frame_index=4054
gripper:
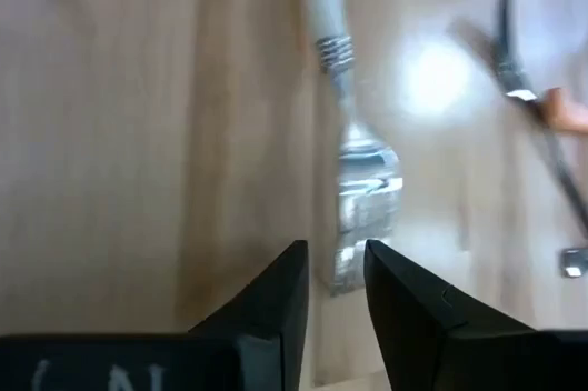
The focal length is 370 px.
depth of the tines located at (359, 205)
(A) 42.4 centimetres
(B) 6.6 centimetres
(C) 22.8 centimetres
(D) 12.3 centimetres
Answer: (D)
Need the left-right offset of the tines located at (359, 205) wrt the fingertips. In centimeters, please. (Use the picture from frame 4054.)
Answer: right by 0.6 centimetres
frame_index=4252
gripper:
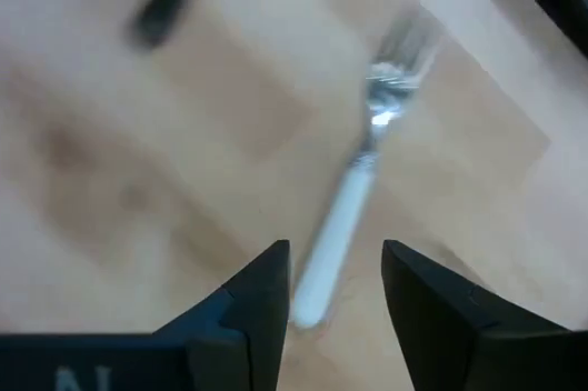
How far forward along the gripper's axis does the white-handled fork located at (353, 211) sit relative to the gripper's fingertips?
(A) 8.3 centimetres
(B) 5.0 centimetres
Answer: (A)
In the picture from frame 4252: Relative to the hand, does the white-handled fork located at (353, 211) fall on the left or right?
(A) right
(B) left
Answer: (A)
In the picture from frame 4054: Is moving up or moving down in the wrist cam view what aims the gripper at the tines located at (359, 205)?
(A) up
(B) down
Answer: (A)
